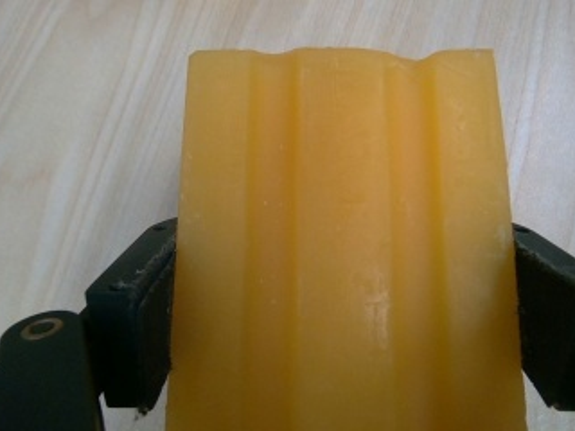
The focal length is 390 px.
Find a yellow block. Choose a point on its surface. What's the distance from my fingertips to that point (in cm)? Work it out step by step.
Where the fingertips would meet: pixel (335, 238), depth ≈ 11.2 cm
Yellow block: pixel (342, 243), depth ≈ 7.6 cm
Ahead = object depth - fingertip depth = 7.6 - 11.2 = -3.6 cm
Right of the fingertips ≈ -0.2 cm
Down from the fingertips ≈ -0.1 cm
Straight-line distance = √(ahead² + right² + down²) = √((-3.6)² + (-0.2)² + (-0.1)²) = 3.6 cm
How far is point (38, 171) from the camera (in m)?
0.141
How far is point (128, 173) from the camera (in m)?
0.139
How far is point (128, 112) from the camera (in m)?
0.143
